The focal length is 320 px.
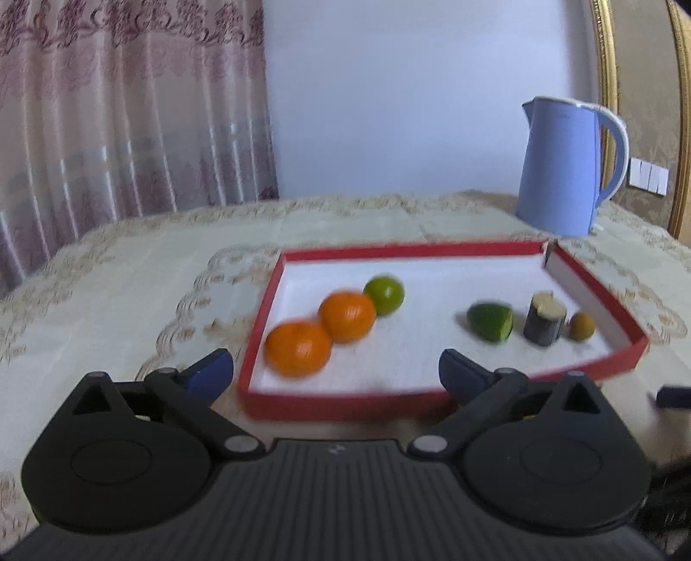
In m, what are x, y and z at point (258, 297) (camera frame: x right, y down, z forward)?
(-0.078, 0.024, 0.318)

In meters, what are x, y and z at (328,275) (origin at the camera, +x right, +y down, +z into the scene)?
(-0.009, 0.001, 0.334)

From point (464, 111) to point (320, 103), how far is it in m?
0.534

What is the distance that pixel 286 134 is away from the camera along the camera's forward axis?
3.970 ft

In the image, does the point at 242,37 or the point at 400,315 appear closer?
the point at 400,315

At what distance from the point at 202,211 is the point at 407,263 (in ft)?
1.457

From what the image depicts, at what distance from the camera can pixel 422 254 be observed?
331 mm

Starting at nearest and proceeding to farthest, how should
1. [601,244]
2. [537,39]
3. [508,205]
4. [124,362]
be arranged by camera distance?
[124,362] → [601,244] → [508,205] → [537,39]

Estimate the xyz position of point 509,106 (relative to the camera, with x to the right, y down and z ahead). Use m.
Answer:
(0.587, -0.568, 0.875)

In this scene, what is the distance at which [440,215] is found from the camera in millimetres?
518

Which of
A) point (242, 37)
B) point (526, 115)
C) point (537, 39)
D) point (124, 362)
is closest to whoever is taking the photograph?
point (124, 362)

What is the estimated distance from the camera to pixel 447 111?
38.09 inches

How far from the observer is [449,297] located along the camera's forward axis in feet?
0.968

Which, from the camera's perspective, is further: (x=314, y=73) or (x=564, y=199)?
(x=314, y=73)

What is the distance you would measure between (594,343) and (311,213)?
1.475ft

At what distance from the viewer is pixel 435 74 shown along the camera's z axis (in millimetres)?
912

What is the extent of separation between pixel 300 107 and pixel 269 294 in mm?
1096

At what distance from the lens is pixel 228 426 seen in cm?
6.7

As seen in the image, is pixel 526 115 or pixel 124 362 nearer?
pixel 124 362

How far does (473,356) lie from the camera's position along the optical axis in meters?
0.227

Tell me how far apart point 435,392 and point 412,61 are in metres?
1.116

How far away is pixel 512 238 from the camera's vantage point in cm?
43.0

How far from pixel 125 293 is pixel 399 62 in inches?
42.36
